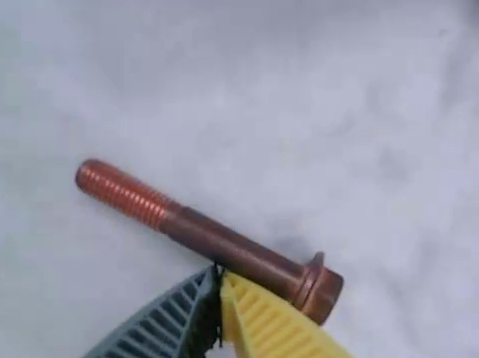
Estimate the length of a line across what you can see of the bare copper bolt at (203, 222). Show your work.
True span ≈ 8.5 cm
Endpoints: (90, 159), (337, 298)
Span in the image = √((337 - 90)² + (298 - 159)²) = 283 px
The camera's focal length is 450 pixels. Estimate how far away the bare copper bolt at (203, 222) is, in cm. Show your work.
Distance = focal length × true span / span in the image = 450 × 8.5 / 283 = 13.5 cm
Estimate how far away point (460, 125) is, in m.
0.137
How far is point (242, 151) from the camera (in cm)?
14.2
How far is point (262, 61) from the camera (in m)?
0.137
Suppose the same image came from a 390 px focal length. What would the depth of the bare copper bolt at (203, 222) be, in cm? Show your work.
Distance = focal length × true span / span in the image = 390 × 8.5 / 283 = 11.7 cm
